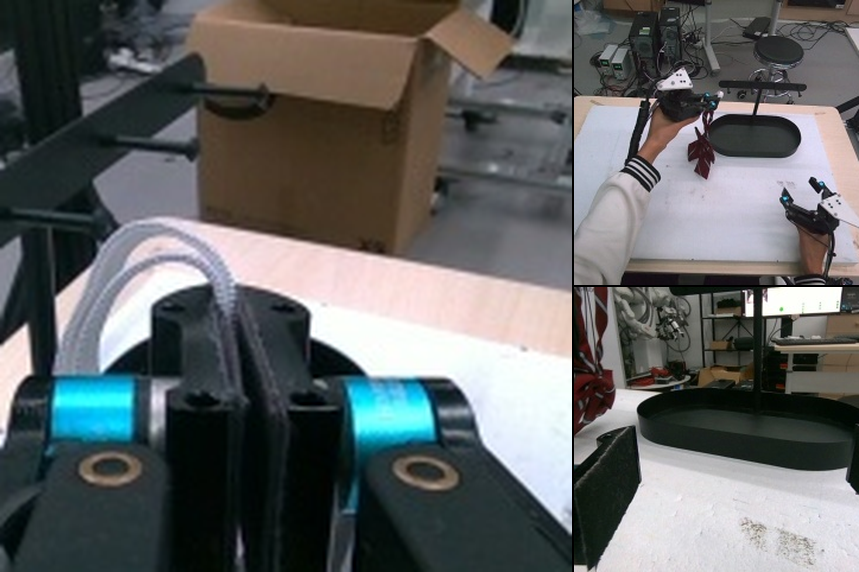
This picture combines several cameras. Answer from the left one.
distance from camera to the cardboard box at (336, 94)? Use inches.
61.8 in
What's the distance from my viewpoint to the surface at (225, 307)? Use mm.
123 mm
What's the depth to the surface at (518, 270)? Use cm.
178.5 cm
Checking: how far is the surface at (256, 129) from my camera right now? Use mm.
1745 mm
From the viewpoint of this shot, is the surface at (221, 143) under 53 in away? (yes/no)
no
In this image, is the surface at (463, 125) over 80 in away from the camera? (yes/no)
yes
